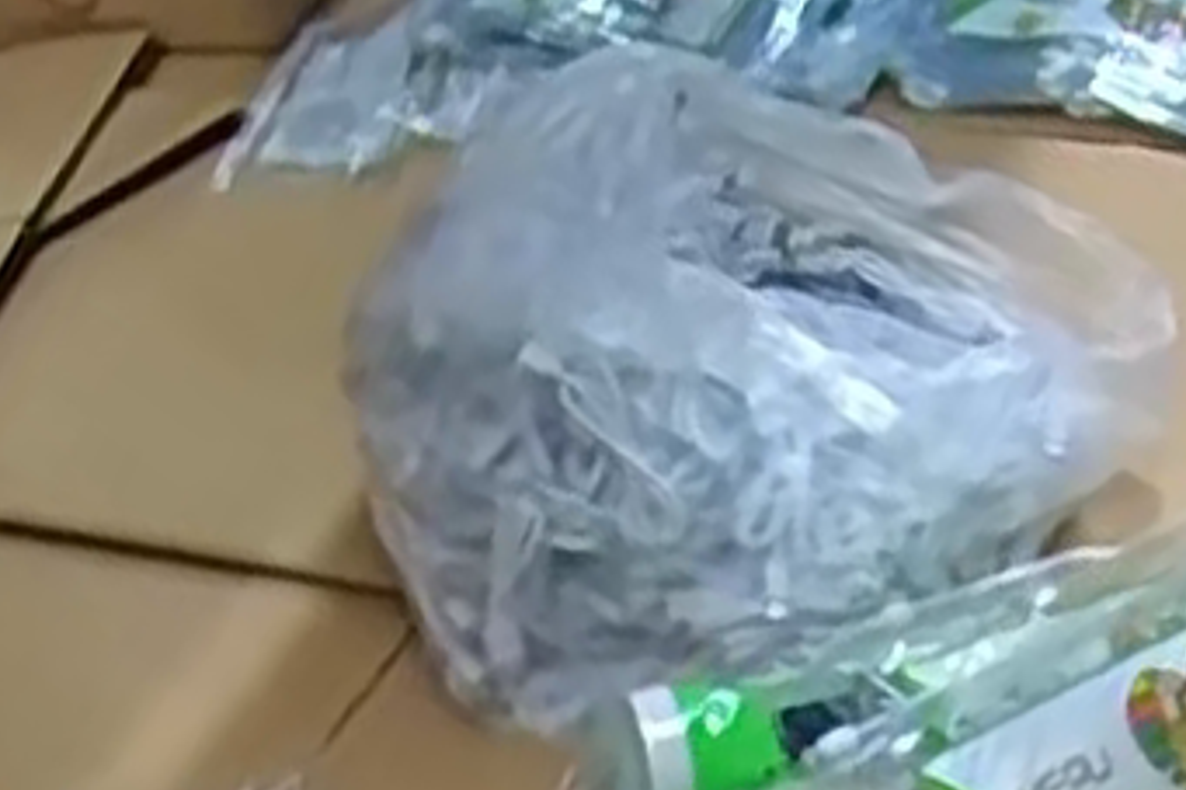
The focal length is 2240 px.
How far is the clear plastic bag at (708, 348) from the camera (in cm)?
92.9
